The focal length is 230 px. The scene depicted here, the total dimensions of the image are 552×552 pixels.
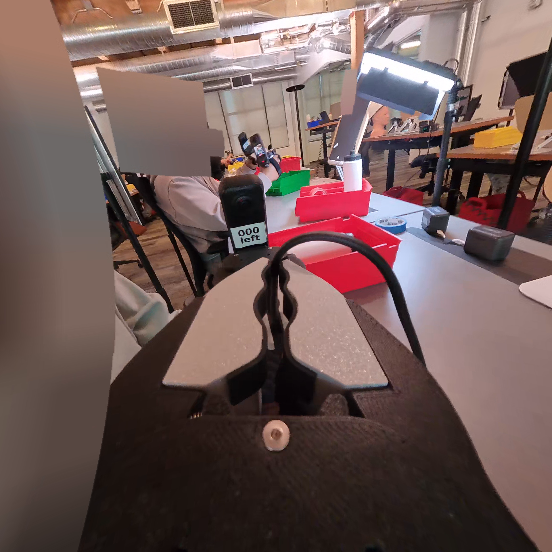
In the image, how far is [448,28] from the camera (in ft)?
13.881

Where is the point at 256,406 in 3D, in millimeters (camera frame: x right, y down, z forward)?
(-24, 157, 279)

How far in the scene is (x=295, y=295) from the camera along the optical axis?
97 mm

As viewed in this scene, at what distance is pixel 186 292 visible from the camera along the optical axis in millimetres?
2119

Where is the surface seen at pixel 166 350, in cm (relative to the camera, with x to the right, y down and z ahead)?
(-3.4, 2.3, 7.3)

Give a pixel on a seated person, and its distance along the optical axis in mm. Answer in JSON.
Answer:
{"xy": [191, 206], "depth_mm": 951}

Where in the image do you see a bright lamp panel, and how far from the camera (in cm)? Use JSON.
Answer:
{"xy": [403, 83], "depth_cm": 68.8}

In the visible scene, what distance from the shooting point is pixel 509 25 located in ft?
11.834

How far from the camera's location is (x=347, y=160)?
92.5 centimetres

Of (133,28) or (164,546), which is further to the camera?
(133,28)

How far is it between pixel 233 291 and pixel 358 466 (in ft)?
0.233

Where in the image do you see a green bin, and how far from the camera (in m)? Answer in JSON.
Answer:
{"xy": [288, 182], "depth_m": 1.478}

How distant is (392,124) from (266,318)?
359.7 cm

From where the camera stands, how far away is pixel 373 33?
14.357ft

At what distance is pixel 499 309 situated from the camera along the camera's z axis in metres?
0.408

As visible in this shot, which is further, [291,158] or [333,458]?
[291,158]

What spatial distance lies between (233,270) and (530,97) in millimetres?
2189

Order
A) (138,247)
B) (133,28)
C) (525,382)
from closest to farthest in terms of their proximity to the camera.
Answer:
(525,382) → (138,247) → (133,28)

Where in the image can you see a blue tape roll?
[390, 224]

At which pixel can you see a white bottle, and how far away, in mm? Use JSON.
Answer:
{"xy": [352, 173], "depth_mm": 929}

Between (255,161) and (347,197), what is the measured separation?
50.1 centimetres

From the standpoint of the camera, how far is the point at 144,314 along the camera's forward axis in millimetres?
341
